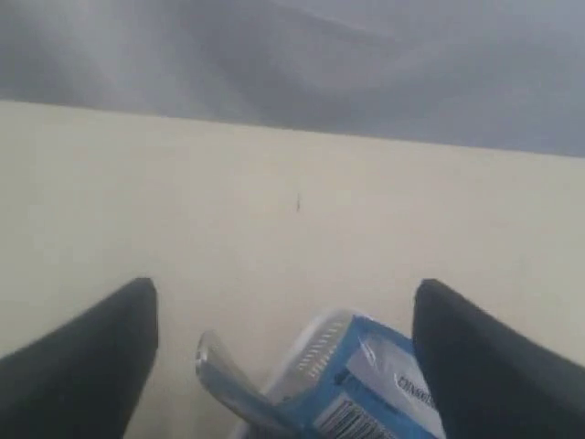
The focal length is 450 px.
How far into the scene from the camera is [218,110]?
23.91 inches

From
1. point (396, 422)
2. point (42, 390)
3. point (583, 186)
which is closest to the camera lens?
point (42, 390)

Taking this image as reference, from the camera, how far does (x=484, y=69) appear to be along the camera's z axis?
59.1cm

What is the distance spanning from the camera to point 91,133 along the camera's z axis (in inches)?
12.66

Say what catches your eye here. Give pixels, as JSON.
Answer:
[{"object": "steel handle", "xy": [228, 383]}]

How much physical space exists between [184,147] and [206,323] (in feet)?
0.442

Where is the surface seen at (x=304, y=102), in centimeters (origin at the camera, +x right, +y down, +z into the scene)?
(1.9, -13.2, 61.5)

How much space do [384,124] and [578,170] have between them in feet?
0.861

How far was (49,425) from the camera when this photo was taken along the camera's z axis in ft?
0.220

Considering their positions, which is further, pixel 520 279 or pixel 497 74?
pixel 497 74

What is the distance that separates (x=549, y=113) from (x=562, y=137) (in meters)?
0.074

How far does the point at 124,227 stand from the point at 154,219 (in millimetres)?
19

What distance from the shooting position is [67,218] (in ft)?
0.925

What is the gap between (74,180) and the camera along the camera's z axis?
11.71 inches

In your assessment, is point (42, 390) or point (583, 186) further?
point (583, 186)

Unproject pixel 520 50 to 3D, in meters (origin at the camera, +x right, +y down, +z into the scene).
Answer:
(0.288, -0.186, 0.570)

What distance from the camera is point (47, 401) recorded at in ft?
0.218

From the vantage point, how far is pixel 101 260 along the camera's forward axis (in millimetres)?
273
